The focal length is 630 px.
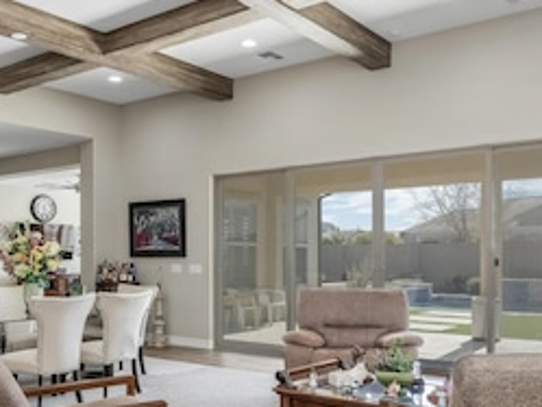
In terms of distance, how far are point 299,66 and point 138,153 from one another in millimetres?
2637

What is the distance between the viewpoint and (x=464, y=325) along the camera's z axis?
584 cm

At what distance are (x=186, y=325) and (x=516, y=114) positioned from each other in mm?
4559

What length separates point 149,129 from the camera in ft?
27.6

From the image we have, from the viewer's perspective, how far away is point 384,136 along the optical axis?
6.41m

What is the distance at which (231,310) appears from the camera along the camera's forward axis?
7.62 m

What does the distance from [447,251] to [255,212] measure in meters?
2.40

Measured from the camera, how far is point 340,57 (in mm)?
6791

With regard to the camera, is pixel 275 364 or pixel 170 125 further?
pixel 170 125

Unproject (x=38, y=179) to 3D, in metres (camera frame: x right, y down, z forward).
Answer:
(-4.54, -0.41, 12.36)

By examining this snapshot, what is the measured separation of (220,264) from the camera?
769 centimetres

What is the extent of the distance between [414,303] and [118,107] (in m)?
4.87

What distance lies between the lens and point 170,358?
23.0 feet

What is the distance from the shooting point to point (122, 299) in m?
5.14

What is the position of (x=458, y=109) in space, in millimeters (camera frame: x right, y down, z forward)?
(1737, -836, 5965)

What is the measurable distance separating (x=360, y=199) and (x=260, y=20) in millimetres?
2125

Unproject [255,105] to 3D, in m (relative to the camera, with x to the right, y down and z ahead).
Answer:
(-0.18, -1.09, 7.42)

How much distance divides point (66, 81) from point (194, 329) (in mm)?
3328

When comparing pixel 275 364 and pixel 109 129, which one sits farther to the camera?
pixel 109 129

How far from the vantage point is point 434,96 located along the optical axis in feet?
20.1
